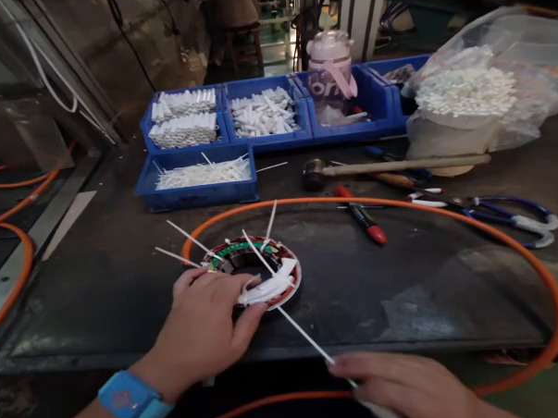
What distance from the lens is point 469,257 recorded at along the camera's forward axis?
387mm

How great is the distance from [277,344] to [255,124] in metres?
0.494

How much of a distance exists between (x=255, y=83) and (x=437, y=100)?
1.374 ft

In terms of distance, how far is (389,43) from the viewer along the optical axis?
99.1 centimetres

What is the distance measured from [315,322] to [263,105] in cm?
53.9

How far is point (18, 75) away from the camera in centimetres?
47.1

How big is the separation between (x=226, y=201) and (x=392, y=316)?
12.27 inches

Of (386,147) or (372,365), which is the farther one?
(386,147)

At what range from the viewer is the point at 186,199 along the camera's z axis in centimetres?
47.5

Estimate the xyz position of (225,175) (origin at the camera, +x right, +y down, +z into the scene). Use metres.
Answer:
(-0.095, -0.078, 0.505)

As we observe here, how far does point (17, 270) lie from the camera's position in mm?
420

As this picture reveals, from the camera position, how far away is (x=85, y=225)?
0.493 metres

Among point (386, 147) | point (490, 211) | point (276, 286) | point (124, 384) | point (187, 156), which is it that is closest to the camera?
point (124, 384)

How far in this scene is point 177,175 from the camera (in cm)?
52.0

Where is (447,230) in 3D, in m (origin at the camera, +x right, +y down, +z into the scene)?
(0.234, 0.038, 0.419)

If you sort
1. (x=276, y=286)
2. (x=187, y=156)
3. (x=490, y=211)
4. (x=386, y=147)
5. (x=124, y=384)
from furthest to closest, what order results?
(x=386, y=147) → (x=187, y=156) → (x=490, y=211) → (x=276, y=286) → (x=124, y=384)

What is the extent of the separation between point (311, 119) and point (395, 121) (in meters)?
0.155

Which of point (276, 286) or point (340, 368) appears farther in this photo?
point (276, 286)

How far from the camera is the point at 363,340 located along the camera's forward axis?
1.043 feet

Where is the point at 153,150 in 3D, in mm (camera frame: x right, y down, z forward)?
(-236, -146, 528)

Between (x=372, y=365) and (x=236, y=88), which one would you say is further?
(x=236, y=88)

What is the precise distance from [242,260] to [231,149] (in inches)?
11.50

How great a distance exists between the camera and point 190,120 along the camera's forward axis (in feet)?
1.771
